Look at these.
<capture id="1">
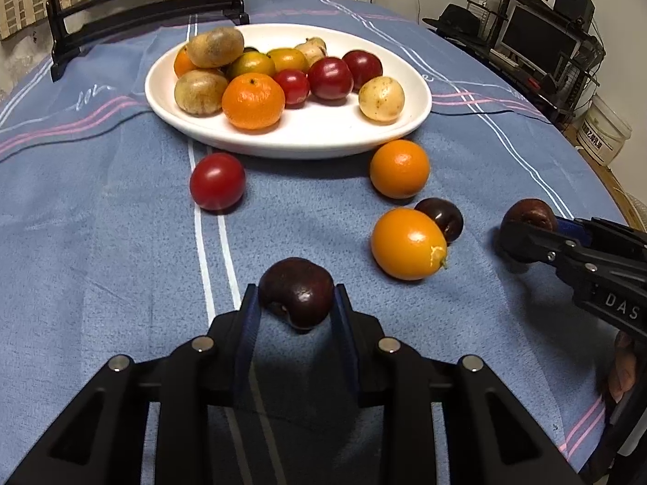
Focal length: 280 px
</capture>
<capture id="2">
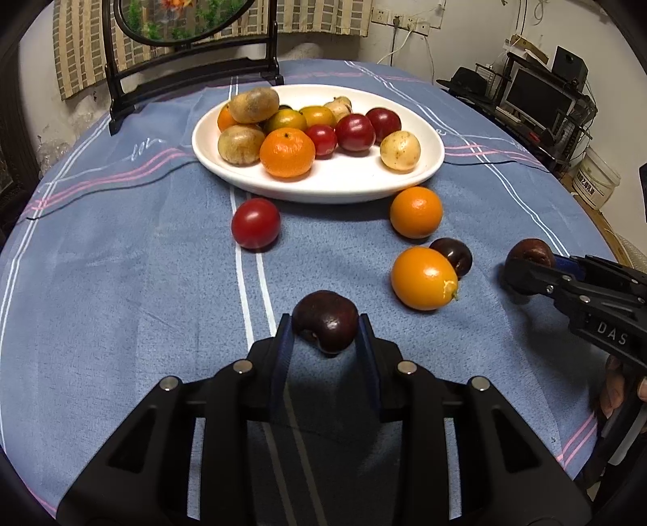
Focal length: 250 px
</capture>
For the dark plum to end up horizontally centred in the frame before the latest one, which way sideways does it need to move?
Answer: Left.
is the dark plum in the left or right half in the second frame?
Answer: Right.
